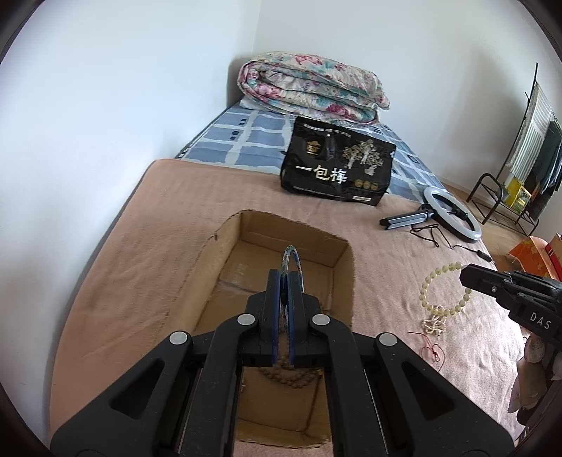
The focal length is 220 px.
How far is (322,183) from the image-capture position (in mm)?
428

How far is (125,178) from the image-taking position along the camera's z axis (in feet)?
1.080

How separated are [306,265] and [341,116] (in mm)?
895

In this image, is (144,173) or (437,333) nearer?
(437,333)

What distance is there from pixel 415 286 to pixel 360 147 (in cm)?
29.1

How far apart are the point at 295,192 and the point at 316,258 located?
0.175m

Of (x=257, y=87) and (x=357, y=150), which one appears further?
(x=257, y=87)

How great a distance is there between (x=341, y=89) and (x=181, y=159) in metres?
0.787

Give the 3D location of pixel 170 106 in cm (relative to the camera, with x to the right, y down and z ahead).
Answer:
(-27.4, -28.1, 42.6)

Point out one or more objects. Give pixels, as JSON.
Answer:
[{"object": "pale bead bracelet", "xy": [443, 290]}]

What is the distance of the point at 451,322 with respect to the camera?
0.877ft

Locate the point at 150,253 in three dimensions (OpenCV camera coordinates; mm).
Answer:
(-196, 48, 280)

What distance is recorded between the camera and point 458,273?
1.192 ft

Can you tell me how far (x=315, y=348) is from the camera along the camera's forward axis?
0.225 ft

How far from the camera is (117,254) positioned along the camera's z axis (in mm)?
260

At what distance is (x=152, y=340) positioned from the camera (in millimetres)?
191

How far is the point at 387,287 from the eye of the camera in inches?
12.38

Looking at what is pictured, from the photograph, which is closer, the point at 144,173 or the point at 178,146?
the point at 144,173
